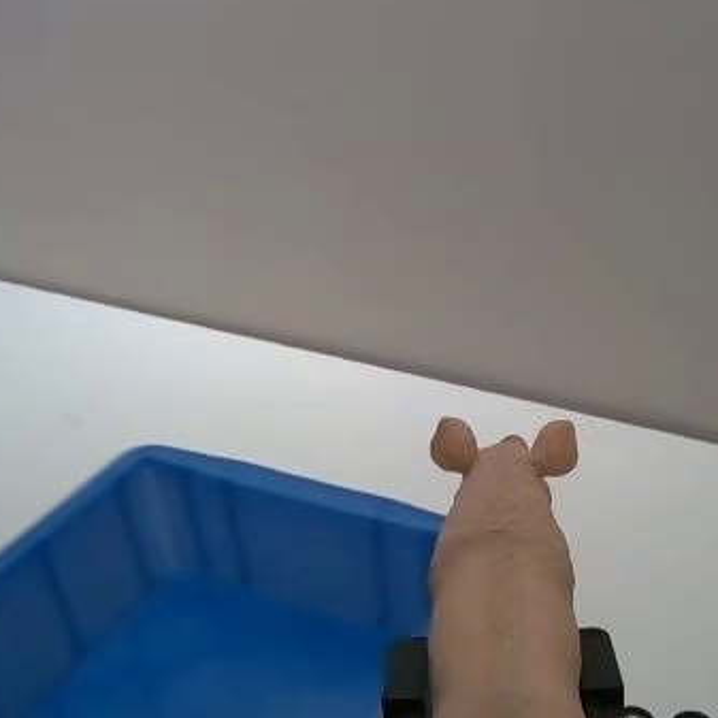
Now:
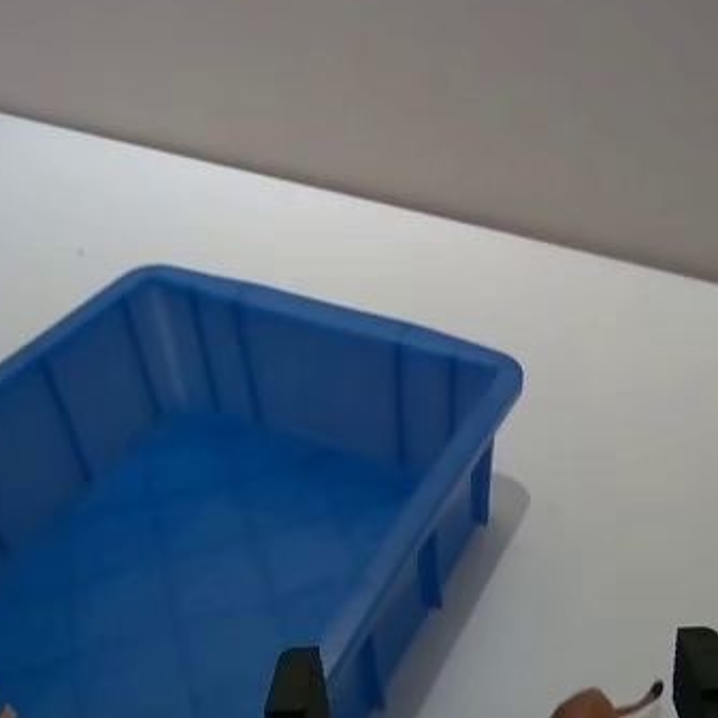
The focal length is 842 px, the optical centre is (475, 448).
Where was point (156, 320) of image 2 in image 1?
[150, 498]
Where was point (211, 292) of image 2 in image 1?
[203, 473]
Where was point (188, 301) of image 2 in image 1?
[180, 479]
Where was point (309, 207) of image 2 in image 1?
[294, 372]
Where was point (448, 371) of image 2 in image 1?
[427, 544]
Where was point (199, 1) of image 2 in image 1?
[192, 189]
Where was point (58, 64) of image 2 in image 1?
[58, 243]
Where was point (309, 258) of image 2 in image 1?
[294, 423]
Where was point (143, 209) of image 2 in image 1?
[136, 378]
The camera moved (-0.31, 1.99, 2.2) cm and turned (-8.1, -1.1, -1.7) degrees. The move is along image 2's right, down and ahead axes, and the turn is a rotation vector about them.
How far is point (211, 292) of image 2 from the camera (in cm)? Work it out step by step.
In image 1: (203, 473)
Lens distortion: small
Corrected for the turn = (203, 473) rotated by (8.1, 1.1, 1.7) degrees = (220, 346)
Parallax in y = 346 - 292 = 54 px
Pixels from centre = 346 - 448 = -102 px
Depth = (focal length · move down - pixels from centre · move ahead) / parallax = (842 · 1.99 - (-102) · 2.2) / 54 = (1675.58 - (-224.4)) / 54 = 1899.98 / 54 = 35.2 cm
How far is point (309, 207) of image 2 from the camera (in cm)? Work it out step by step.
In image 1: (294, 372)
Lens distortion: small
Corrected for the turn = (294, 372) rotated by (8.1, 1.1, 1.7) degrees = (311, 245)
Parallax in y = 245 - 207 = 38 px
Pixels from centre = 245 - 448 = -203 px
Depth = (focal length · move down - pixels from centre · move ahead) / parallax = (842 · 1.99 - (-203) · 2.2) / 38 = (1675.58 - (-446.6)) / 38 = 2122.18 / 38 = 55.8 cm
